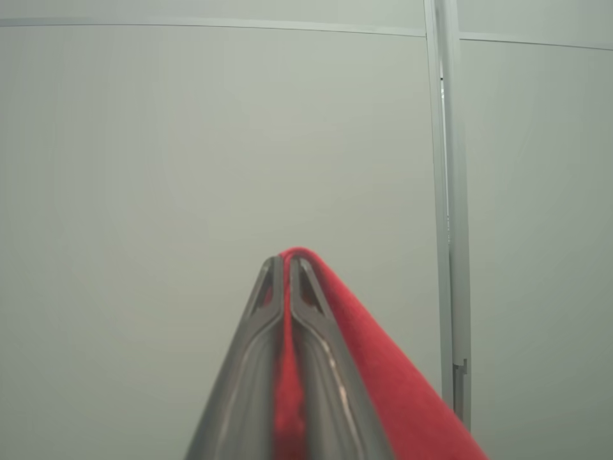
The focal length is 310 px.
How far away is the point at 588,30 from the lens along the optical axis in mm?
731

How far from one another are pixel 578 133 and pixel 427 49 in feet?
1.376

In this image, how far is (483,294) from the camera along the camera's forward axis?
2.359ft

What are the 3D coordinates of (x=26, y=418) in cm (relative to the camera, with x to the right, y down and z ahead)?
(-50.9, 34.4, 53.1)

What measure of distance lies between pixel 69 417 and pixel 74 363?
0.099 meters

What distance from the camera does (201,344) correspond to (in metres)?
0.602

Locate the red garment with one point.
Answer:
[393, 390]

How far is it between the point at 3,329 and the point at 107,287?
197 mm

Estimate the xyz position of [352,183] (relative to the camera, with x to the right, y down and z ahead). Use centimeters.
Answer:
(9.4, -9.6, 66.2)

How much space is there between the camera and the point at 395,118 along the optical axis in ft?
2.208

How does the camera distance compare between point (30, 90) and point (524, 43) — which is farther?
point (524, 43)

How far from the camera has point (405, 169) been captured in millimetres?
681

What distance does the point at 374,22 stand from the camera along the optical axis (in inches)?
25.44

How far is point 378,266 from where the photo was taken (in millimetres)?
677

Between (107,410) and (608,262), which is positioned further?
(608,262)

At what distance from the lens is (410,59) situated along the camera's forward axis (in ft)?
2.209

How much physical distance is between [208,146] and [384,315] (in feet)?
1.630
